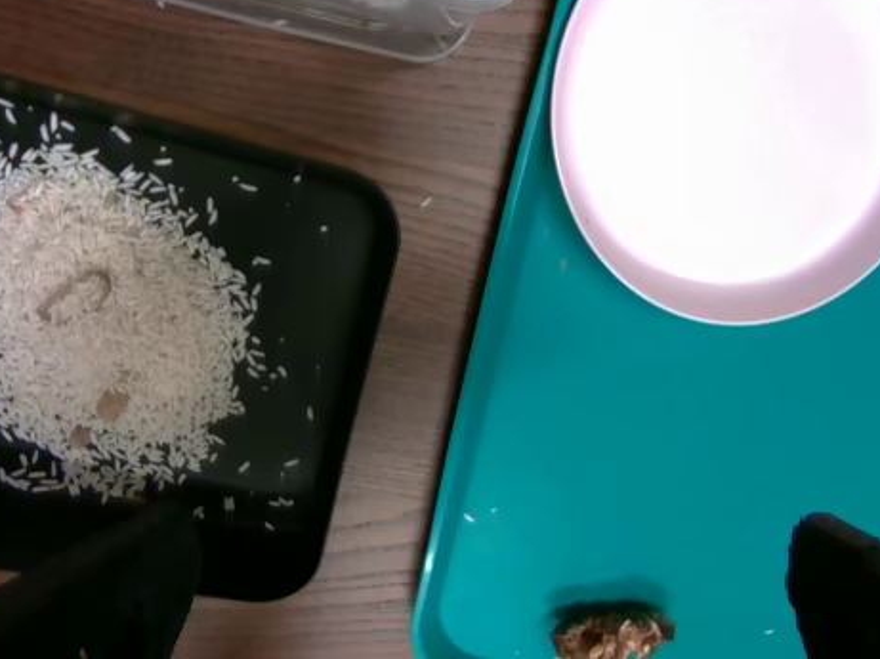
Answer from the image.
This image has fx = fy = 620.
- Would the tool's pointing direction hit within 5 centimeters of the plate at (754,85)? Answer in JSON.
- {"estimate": false}
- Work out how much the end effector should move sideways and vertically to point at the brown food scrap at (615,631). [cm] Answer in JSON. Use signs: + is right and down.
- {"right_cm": 6.2, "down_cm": 21.7}
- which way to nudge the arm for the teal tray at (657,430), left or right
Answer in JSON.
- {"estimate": "right"}
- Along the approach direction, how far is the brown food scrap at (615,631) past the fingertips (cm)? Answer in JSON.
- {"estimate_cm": 14.7}
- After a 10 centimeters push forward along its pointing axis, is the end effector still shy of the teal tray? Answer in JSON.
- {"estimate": true}
